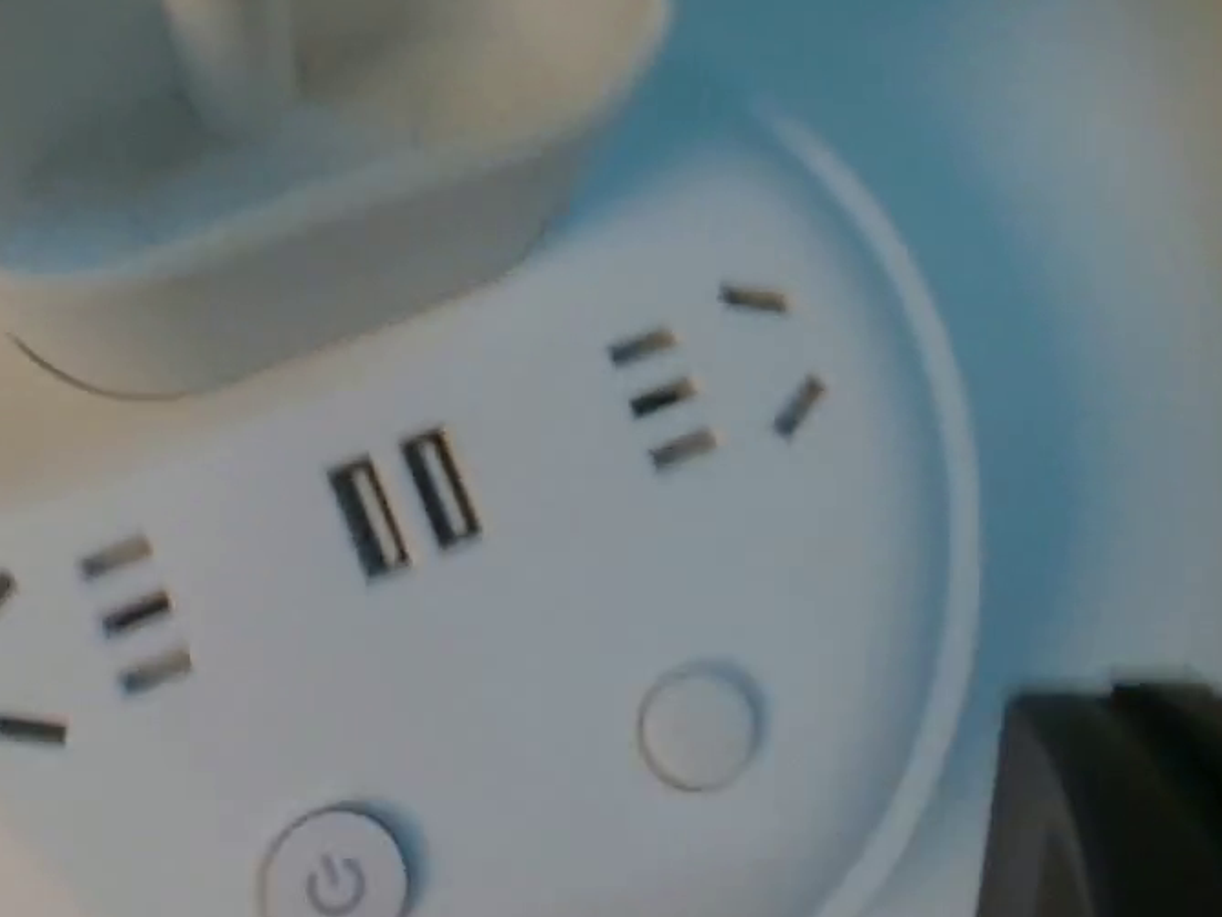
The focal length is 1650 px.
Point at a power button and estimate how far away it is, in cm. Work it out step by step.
Position in the image: (338, 883)
Opposite edges: (264, 911), (402, 858)
Span in the image = √((402 - 264)² + (911 - 858)²) = 148 px
Physical span ≈ 1.6 cm
Depth = focal length · physical span / span in the image = 1650 · 1.6 / 148 = 17.8 cm
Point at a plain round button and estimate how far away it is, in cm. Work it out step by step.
Position in the image: (700, 724)
Opposite edges: (700, 665), (700, 791)
Span in the image = 791 - 665 = 126 px
Physical span ≈ 1.5 cm
Depth = focal length · physical span / span in the image = 1650 · 1.5 / 126 = 19.6 cm
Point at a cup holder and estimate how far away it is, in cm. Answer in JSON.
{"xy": [227, 156], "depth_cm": 19.7}
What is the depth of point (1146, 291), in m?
0.234
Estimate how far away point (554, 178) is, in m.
0.176
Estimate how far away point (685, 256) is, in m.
0.203
